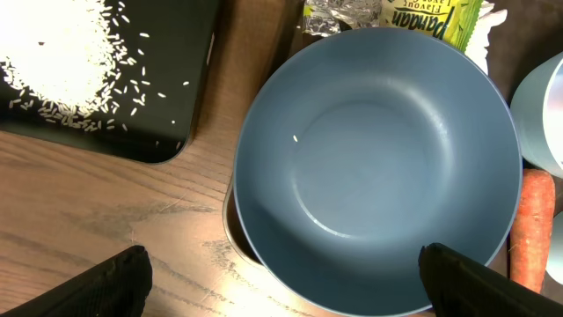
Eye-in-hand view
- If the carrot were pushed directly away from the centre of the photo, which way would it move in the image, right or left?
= right
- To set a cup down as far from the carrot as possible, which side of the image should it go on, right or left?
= left
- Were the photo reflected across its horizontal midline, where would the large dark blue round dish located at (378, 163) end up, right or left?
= right
